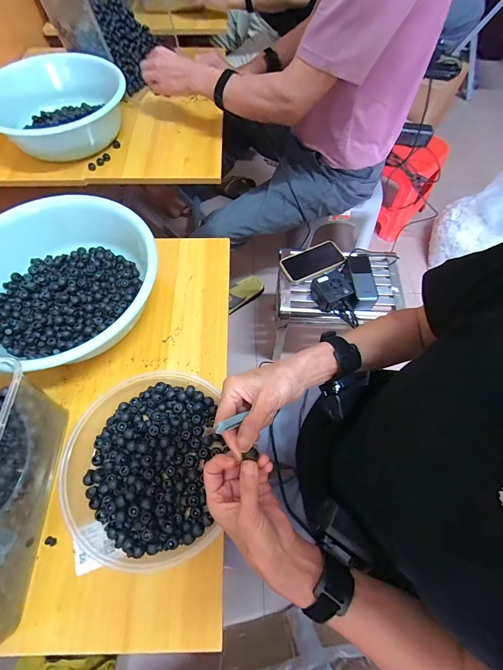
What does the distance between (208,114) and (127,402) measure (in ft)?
2.514

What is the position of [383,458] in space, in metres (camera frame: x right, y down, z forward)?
(0.157, 0.146, 0.358)

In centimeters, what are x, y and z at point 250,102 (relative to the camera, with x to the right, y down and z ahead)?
(-0.2, -48.5, 63.2)

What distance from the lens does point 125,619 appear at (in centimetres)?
35.8

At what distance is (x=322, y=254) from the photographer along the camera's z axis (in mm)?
828

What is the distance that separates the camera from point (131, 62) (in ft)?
2.662

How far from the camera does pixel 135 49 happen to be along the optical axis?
83.0 centimetres

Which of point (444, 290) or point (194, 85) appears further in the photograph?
point (194, 85)

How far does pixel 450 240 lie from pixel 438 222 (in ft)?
0.378

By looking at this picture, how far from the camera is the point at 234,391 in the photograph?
12.67 inches

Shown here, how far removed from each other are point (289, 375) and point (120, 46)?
1.010 m

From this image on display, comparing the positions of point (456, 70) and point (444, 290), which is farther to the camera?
point (456, 70)

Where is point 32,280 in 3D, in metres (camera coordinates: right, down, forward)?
(-0.380, -0.094, 0.526)

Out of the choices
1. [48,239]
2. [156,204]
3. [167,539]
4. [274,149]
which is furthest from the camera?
[156,204]

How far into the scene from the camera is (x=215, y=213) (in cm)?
86.1

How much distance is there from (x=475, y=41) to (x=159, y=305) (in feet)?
7.107

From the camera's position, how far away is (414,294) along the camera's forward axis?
3.714ft

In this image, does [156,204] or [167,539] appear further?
[156,204]

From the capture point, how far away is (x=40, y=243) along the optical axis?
1.747 feet

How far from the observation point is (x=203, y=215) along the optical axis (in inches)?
51.29

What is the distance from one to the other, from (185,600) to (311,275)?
0.673 m

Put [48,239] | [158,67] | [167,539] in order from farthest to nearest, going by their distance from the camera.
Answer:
[158,67], [48,239], [167,539]

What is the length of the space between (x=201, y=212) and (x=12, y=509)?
3.952 ft
